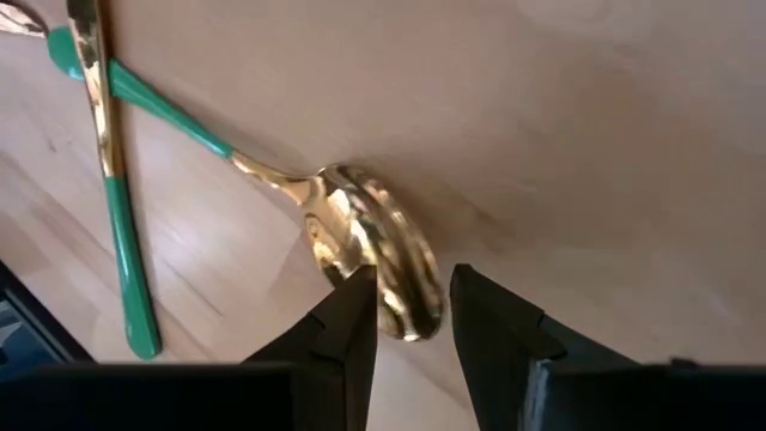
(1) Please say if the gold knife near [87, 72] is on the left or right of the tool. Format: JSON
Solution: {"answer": "left"}
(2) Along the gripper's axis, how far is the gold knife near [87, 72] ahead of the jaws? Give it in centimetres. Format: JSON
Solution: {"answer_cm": 8.1}
